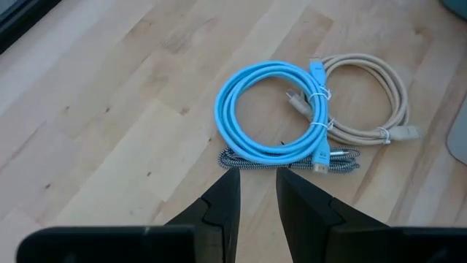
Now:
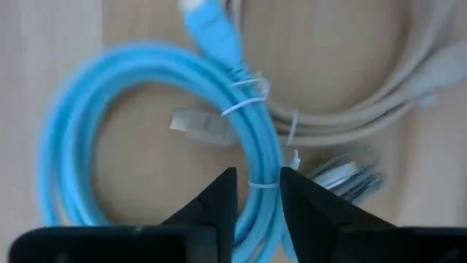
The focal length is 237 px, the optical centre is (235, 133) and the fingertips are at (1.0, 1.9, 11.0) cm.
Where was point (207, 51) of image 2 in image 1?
[313, 75]
